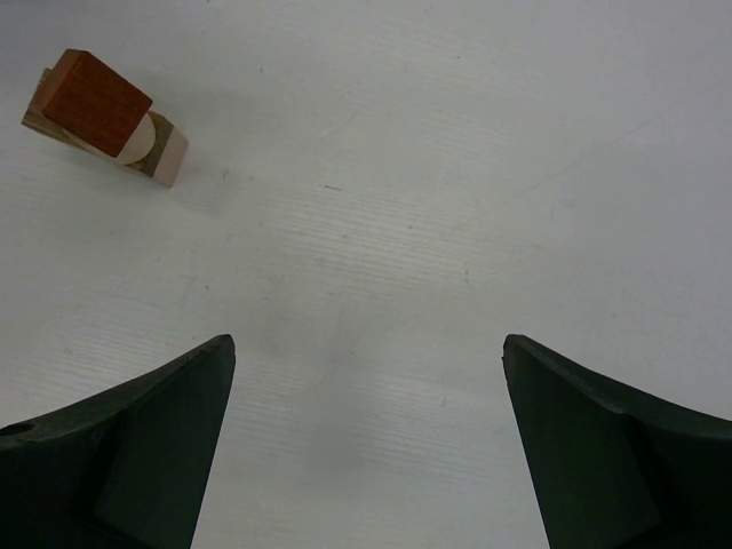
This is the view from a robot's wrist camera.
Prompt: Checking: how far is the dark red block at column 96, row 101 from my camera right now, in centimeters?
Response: 16.9 cm

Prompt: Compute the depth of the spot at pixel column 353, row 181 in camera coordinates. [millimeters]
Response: 266 mm

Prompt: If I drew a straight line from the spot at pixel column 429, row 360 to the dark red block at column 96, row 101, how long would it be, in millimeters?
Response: 206 mm

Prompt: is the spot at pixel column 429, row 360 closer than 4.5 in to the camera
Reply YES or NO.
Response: NO

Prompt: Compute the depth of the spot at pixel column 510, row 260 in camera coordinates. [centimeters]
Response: 27.5 cm

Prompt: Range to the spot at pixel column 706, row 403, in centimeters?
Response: 28.7 cm

